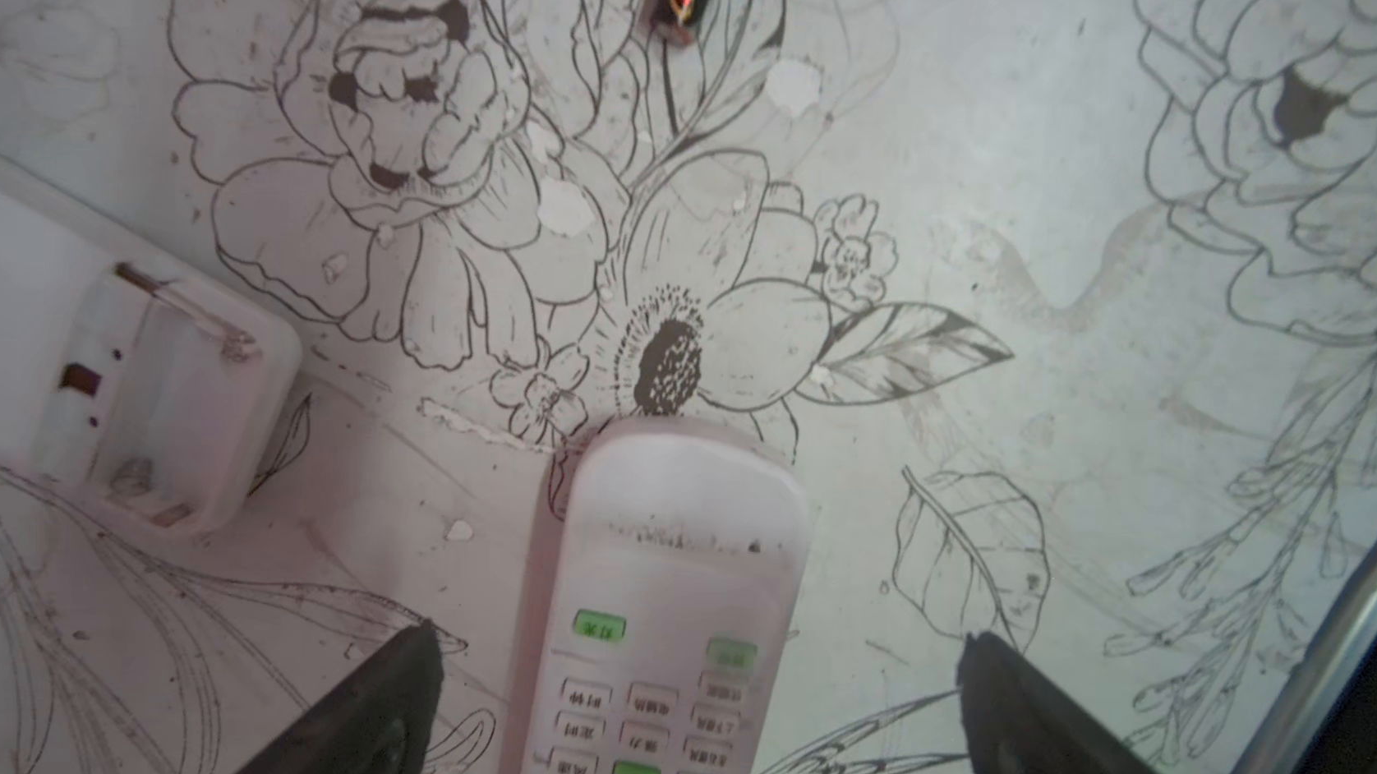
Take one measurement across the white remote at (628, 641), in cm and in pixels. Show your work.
Actual span ≈ 5.4 cm
Edges: (547, 627), (777, 668)
Span in pixels = √((777 − 547)² + (668 − 627)²) = 234 px
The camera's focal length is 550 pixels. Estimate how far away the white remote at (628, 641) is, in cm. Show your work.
Depth = focal length × actual span ÷ span in pixels = 550 × 5.4 ÷ 234 = 12.7 cm
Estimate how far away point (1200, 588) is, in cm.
14.5
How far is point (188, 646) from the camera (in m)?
0.15
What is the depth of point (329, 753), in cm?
6.9
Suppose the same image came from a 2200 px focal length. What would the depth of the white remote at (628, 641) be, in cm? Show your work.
Depth = focal length × actual span ÷ span in pixels = 2200 × 5.4 ÷ 234 = 50.8 cm
